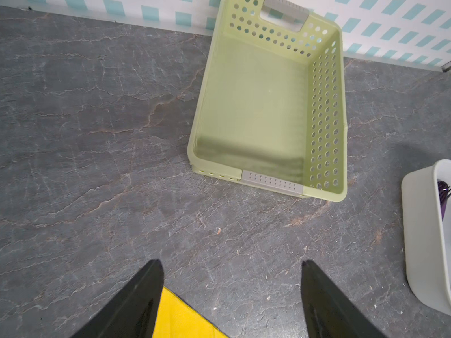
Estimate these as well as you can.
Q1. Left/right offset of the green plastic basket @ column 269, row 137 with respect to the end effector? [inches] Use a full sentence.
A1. Measured left/right from the fingertips, the green plastic basket @ column 269, row 137 sits 2.8 in to the right.

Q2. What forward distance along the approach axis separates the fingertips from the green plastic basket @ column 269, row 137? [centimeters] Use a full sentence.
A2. Depth-wise, along the approach, the green plastic basket @ column 269, row 137 lies in front of the fingers by 25.4 cm.

